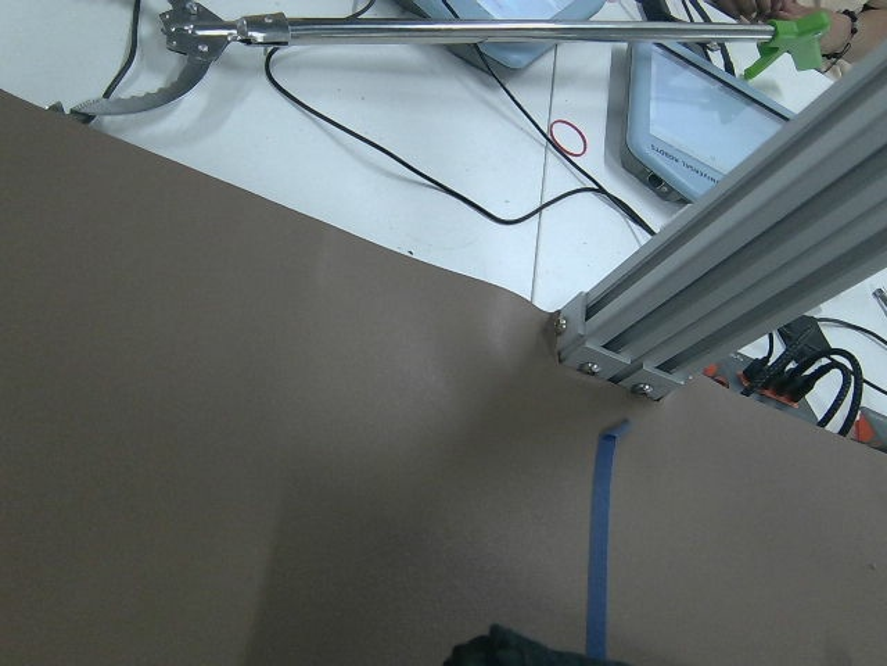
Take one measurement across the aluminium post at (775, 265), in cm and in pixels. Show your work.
Physical size ≈ 6.4 cm
Endpoints: (713, 190), (811, 308)
Size in the image = sqrt((811 - 713)^2 + (308 - 190)^2) = 153 px
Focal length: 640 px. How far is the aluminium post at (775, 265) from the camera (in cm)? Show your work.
Depth = focal length * physical size / size in the image = 640 * 6.4 / 153 = 26.8 cm
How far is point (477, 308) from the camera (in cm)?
32.5
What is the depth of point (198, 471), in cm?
23.9
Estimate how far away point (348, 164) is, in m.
0.478
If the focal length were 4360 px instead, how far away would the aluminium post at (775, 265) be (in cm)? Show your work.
Depth = focal length * physical size / size in the image = 4360 * 6.4 / 153 = 182.4 cm
